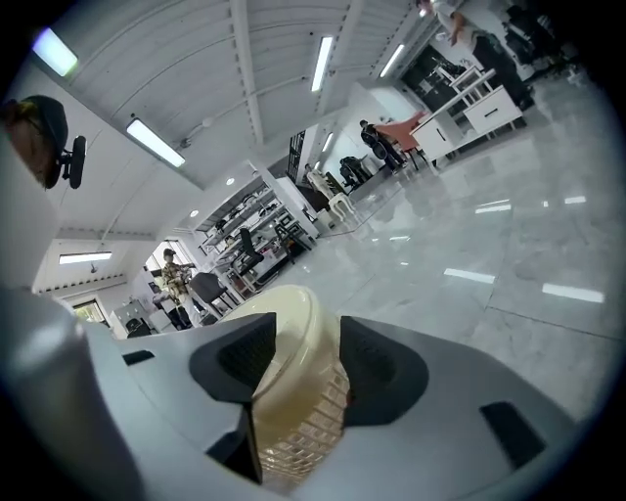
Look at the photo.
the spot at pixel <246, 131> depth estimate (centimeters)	271
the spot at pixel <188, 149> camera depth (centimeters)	198
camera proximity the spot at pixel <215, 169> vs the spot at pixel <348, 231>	spot at pixel <348, 231>
